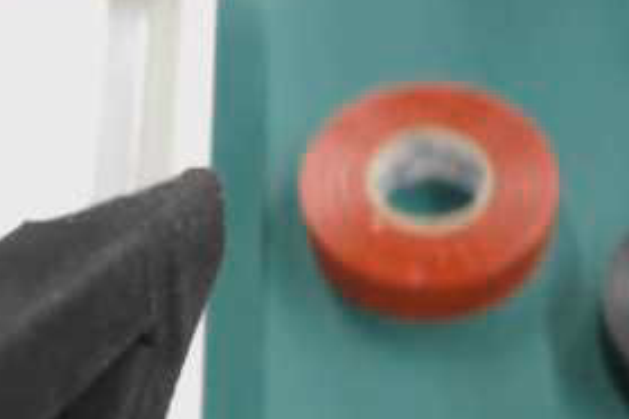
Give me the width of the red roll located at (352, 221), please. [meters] It's about 0.073m across.
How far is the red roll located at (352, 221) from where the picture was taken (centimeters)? Roughly 40.3cm from the viewpoint.
